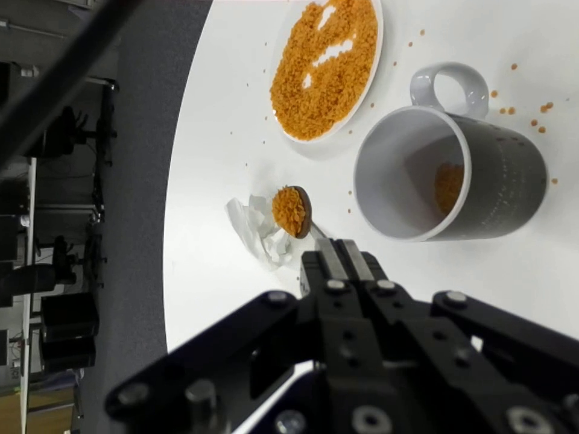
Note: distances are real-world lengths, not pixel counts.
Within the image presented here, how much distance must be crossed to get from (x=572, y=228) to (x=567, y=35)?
0.130m

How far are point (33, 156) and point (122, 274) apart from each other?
4.574 feet

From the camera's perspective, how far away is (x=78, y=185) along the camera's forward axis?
464.8 centimetres

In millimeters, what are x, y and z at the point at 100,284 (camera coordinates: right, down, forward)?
(-2151, 773, 4535)

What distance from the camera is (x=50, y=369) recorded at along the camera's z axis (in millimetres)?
4549

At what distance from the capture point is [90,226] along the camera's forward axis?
474.7cm

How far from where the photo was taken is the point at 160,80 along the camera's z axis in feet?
10.006

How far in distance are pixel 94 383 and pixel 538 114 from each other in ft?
17.901

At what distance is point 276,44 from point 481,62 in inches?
11.03

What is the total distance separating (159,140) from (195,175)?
8.152 ft

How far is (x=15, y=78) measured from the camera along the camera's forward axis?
12.474ft

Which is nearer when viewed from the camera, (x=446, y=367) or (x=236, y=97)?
(x=446, y=367)

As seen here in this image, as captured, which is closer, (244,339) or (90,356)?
(244,339)

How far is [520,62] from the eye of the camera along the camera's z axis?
318 mm

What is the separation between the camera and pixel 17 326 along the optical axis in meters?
4.929

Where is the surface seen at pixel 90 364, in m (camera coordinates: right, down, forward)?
(-2.411, 1.799, 4.828)

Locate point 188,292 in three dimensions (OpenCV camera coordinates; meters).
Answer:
(-0.198, 0.148, 0.792)

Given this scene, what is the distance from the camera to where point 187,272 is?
2.619ft

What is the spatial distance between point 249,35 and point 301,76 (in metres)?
0.166

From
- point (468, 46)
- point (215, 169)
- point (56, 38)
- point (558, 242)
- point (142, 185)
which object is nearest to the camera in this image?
point (558, 242)

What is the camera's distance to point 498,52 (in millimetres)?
330

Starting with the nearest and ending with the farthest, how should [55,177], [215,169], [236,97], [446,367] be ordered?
[446,367] → [236,97] → [215,169] → [55,177]

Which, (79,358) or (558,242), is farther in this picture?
(79,358)
